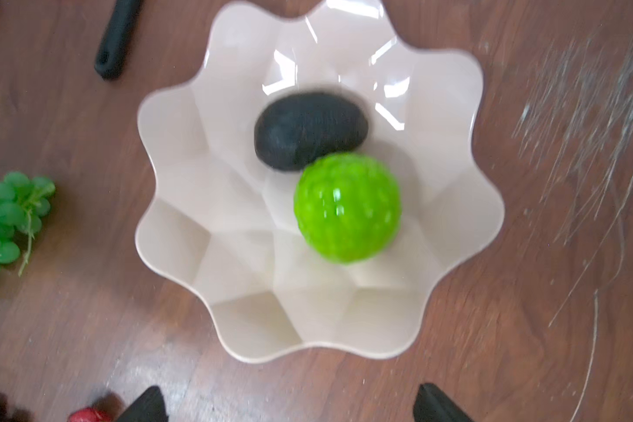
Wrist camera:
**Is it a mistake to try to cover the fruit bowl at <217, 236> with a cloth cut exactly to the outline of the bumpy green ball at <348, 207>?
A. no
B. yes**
B. yes

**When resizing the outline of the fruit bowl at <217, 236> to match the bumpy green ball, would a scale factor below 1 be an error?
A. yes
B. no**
B. no

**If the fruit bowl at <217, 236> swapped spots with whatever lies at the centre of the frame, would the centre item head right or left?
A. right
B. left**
B. left

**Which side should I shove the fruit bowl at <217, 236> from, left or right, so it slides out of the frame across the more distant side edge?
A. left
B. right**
A. left

